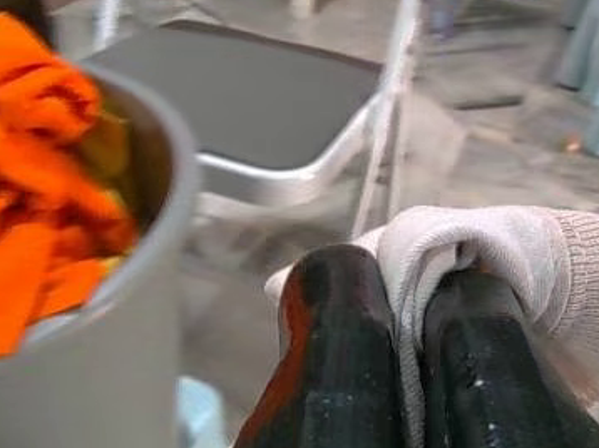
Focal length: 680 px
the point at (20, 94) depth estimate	0.37 metres
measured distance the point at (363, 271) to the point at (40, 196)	0.32 metres
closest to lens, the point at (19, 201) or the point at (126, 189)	the point at (19, 201)
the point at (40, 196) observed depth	0.36 metres
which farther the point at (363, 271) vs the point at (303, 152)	the point at (303, 152)
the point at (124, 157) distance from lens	0.51 metres
